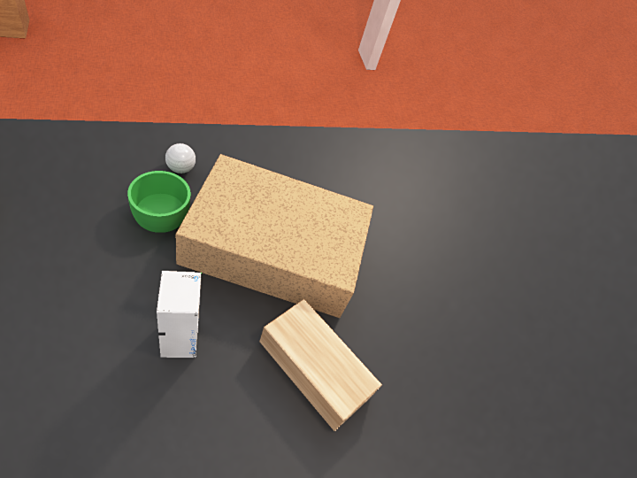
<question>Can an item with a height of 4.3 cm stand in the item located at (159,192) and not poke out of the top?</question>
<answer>no</answer>
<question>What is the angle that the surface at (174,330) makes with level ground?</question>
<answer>approx. 90°</answer>
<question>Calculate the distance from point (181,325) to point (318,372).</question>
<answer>approx. 11.9 cm</answer>
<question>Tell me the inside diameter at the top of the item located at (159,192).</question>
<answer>approx. 5.4 cm</answer>
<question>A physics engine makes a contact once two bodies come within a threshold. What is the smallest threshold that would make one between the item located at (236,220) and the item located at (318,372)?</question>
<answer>approx. 1.0 cm</answer>
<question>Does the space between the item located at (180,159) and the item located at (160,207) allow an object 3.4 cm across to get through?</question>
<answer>no</answer>
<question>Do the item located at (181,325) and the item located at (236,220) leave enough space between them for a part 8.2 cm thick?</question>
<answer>no</answer>
